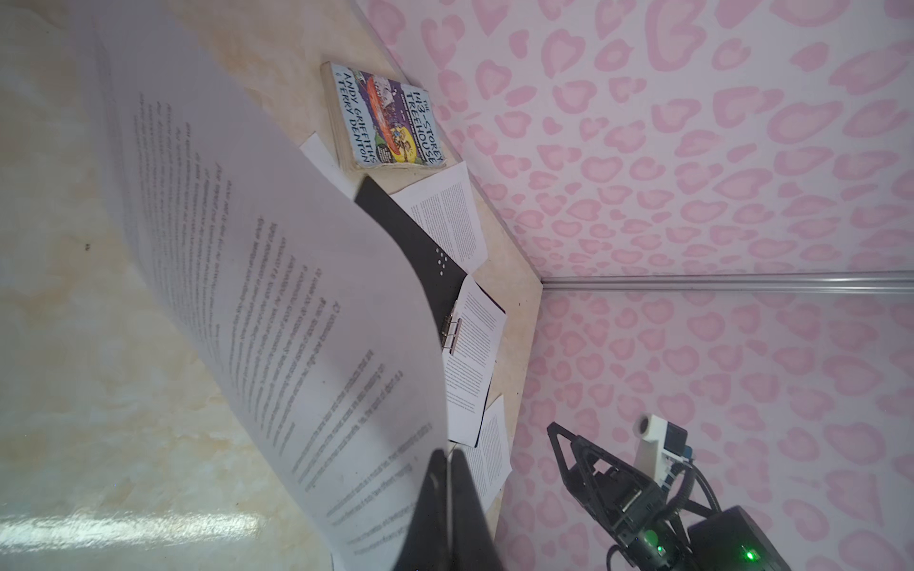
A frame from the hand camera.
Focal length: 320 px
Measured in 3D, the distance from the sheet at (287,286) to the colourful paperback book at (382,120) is 42.6 cm.
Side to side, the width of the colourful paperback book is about 12.6 cm.
